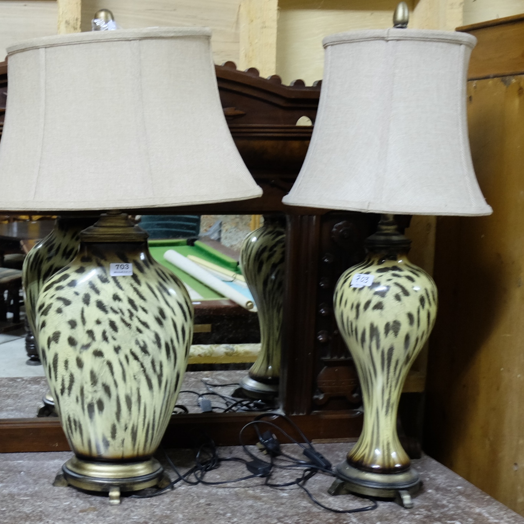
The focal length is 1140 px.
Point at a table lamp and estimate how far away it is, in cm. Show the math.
Position in the image: (390, 175)
Endpoints: (375, 495), (400, 9)
Span in the image = sqrt((400 - 375)**2 + (495 - 9)**2) = 487 px
Real span ~ 83.2 cm
Distance = focal length * real span / span in the image = 1140 * 83.2 / 487 = 194.8 cm
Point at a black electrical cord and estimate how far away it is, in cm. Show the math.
Position in the image: (258, 463)
Endpoints: (161, 449), (377, 500)
Span in the image = sqrt((377 - 161)**2 + (500 - 449)**2) = 222 px
Real span ~ 42.3 cm
Distance = focal length * real span / span in the image = 1140 * 42.3 / 222 = 217.2 cm
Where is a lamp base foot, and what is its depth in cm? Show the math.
Position in the image: (111, 476)
Endpoints: (55, 476), (168, 478)
Span in the image = sqrt((168 - 55)**2 + (478 - 476)**2) = 113 px
Real span ~ 19.9 cm
Distance = focal length * real span / span in the image = 1140 * 19.9 / 113 = 200.8 cm
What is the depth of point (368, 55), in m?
1.916
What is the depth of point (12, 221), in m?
2.186
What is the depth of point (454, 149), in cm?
193.3
